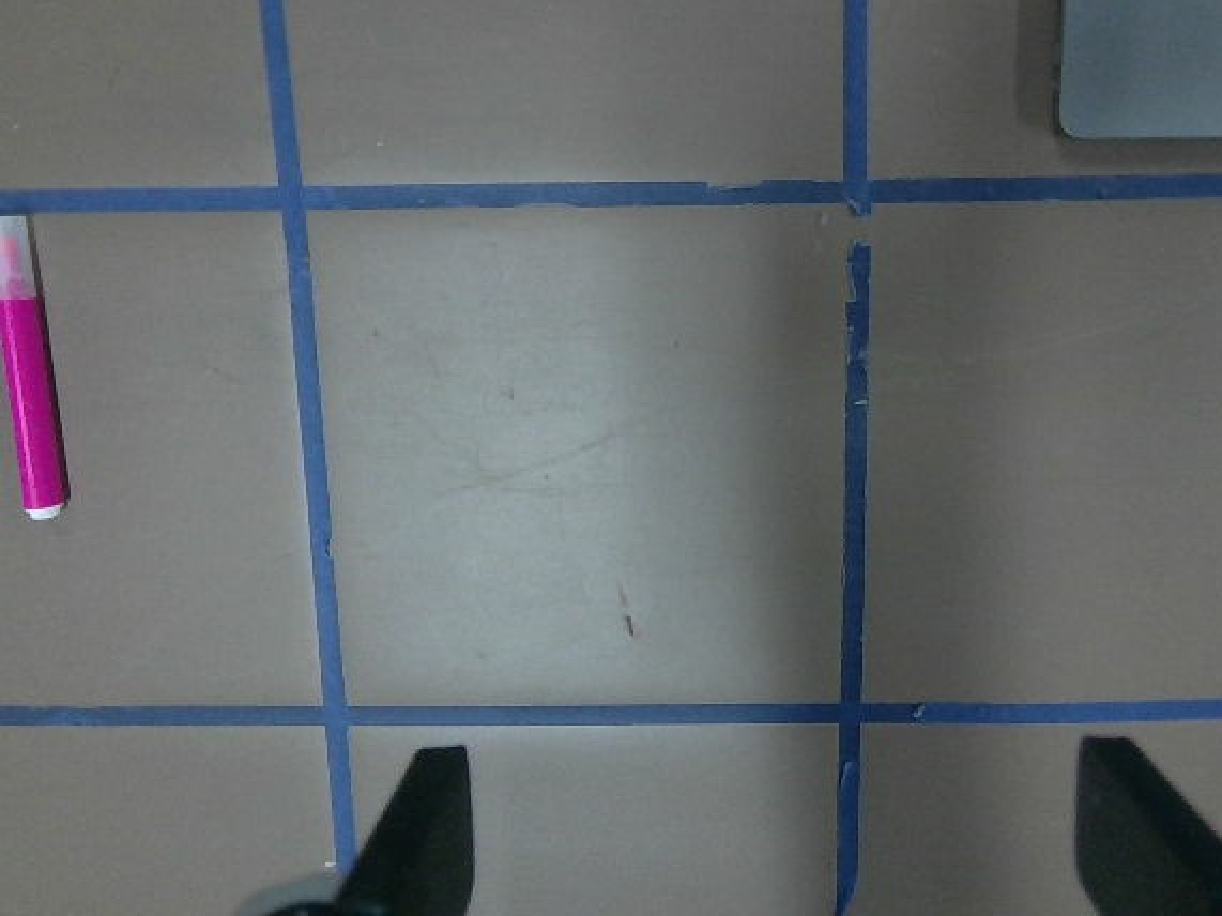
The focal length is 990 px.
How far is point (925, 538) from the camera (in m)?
0.45
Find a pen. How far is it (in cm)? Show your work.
Position in the image: (22, 307)
Edge pixels: (6, 216), (48, 519)
Apparent size = √((48 - 6)² + (519 - 216)²) = 306 px
Real size ≈ 13.3 cm
Depth = focal length × real size / apparent size = 990 × 13.3 / 306 = 43.0 cm
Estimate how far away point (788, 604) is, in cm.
45.8
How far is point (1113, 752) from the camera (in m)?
0.14
